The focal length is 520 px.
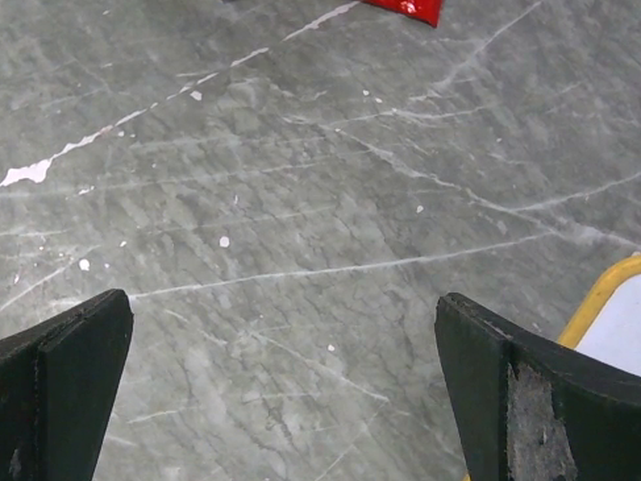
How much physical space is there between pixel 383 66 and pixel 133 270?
226 millimetres

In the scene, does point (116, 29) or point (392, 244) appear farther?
point (116, 29)

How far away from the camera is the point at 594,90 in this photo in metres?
0.368

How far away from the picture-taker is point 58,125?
1.200 feet

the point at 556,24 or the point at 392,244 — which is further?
the point at 556,24

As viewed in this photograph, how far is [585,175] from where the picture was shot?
35.2 centimetres

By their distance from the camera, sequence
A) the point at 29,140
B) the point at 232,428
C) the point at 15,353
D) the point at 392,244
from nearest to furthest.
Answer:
the point at 15,353
the point at 232,428
the point at 392,244
the point at 29,140

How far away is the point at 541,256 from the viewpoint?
0.338 metres

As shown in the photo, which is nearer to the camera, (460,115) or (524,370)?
(524,370)

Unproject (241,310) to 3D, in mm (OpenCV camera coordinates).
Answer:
(-51, 45, 331)

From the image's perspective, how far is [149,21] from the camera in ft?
1.272

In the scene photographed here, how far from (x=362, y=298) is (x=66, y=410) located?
241mm

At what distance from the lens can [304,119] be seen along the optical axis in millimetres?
365

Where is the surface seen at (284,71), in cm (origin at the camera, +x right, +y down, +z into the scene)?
(-2.6, -12.2, 37.5)

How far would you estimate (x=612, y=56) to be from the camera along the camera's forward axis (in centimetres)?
37.5

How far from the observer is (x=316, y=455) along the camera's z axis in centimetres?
30.8

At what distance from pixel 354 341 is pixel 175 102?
211 mm

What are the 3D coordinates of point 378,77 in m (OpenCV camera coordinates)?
(0.041, -0.117, 0.372)

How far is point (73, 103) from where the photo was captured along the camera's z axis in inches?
14.58

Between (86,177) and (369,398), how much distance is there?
0.794ft

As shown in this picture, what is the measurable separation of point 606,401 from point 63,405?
0.097 metres

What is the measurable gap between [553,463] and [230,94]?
334mm

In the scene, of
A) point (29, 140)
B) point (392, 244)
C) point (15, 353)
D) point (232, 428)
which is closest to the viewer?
point (15, 353)
